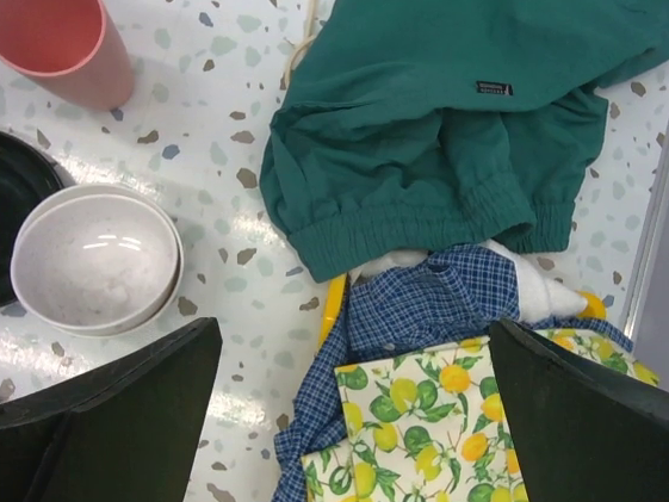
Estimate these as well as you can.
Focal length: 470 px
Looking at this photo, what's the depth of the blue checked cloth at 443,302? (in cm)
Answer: 34.5 centimeters
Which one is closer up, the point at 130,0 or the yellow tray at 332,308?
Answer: The yellow tray at 332,308
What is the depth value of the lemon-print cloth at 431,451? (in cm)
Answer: 34.2 centimeters
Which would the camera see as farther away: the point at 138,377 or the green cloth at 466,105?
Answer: The green cloth at 466,105
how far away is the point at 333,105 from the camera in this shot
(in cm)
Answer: 36.5 centimeters
